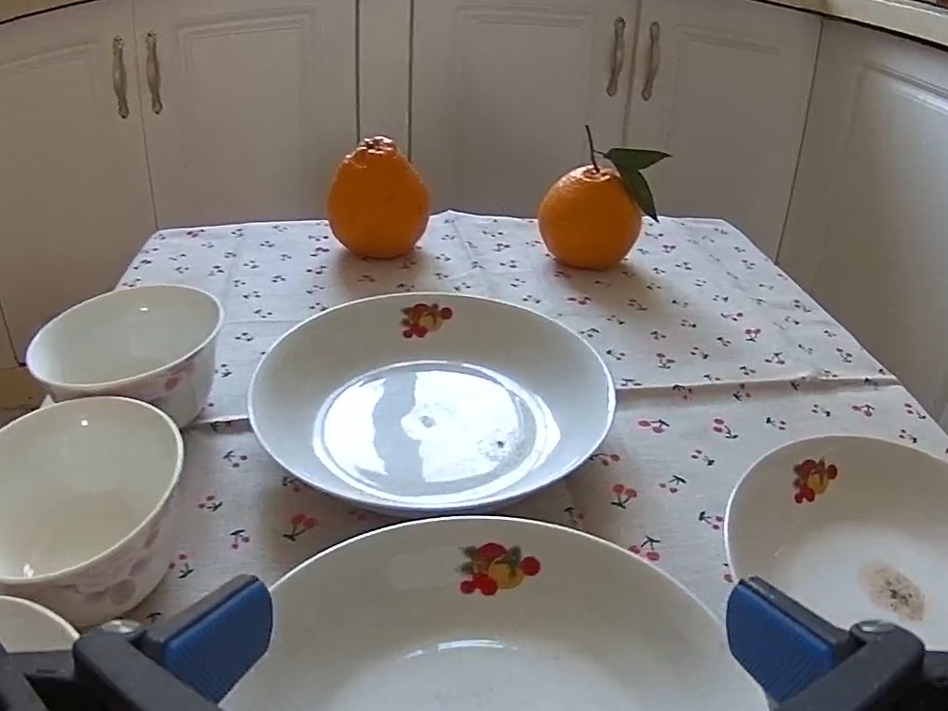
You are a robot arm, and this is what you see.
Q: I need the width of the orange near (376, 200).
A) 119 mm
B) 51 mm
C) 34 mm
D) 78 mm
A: D) 78 mm
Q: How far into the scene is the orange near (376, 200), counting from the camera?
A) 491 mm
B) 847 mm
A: A) 491 mm
